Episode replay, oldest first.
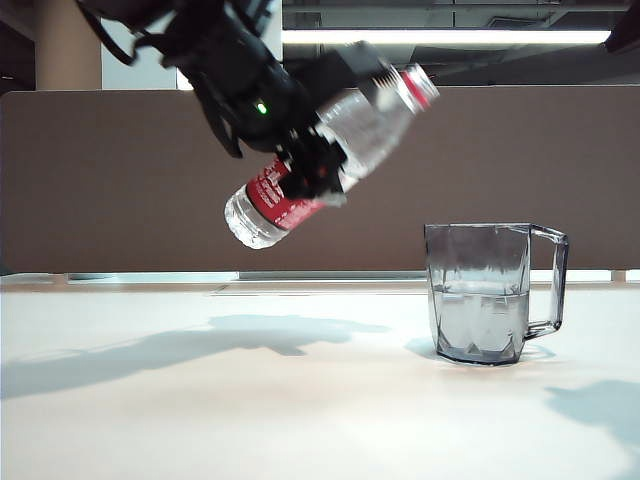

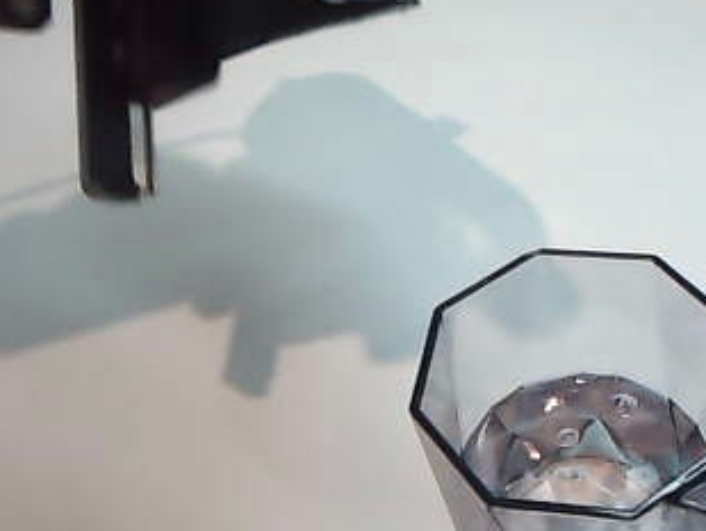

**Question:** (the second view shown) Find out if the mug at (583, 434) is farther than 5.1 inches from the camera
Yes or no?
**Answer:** yes

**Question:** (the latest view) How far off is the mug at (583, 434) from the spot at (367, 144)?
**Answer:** 7.9 inches

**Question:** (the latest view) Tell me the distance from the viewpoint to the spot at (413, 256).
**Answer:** 16.3 inches

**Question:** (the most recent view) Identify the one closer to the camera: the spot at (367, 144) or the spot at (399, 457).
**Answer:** the spot at (399, 457)

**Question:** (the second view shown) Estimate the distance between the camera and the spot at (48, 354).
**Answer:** 16.2 inches

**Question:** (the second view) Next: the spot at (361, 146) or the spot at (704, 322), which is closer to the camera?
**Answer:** the spot at (704, 322)

